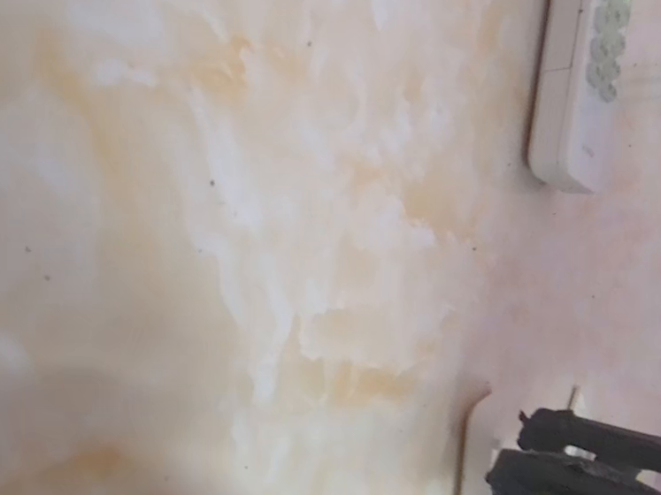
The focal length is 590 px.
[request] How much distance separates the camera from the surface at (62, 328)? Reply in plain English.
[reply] About 3.5 inches from the camera.
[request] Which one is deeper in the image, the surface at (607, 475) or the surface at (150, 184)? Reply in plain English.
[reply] The surface at (607, 475) is farther.
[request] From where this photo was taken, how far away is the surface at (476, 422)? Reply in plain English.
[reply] That's 9.4 inches.
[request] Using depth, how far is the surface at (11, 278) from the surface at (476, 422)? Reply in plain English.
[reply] They're about 7.7 inches apart.
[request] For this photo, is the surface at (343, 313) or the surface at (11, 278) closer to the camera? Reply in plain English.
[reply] The surface at (11, 278), I think.
